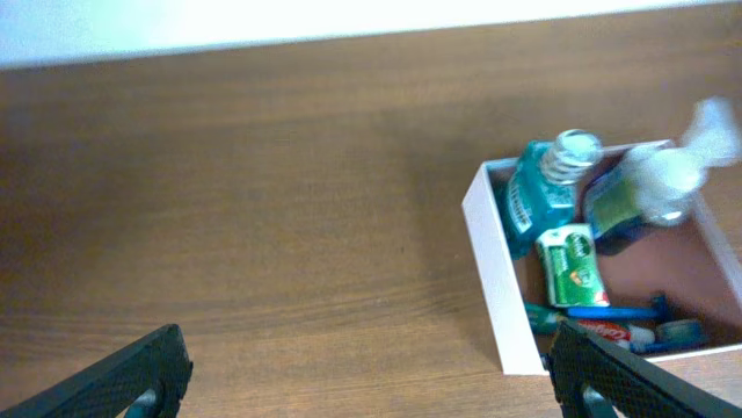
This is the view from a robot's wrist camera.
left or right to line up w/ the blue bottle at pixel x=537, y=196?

Right.

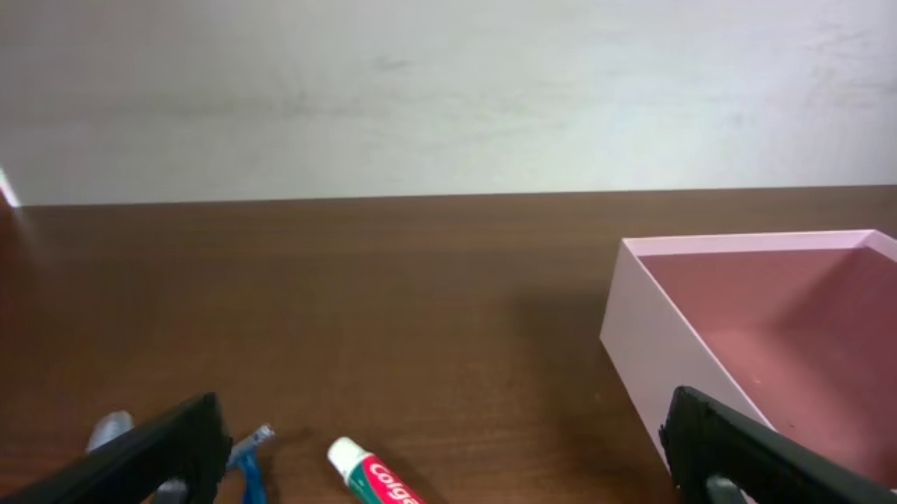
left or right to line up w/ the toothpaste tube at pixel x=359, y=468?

Left.

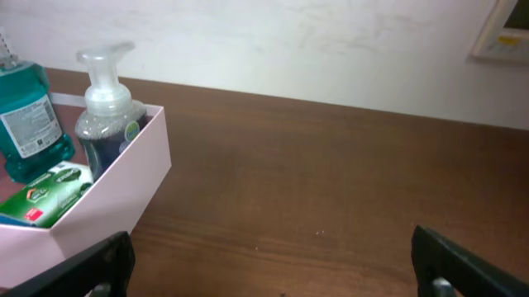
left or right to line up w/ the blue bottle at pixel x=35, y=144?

Left.

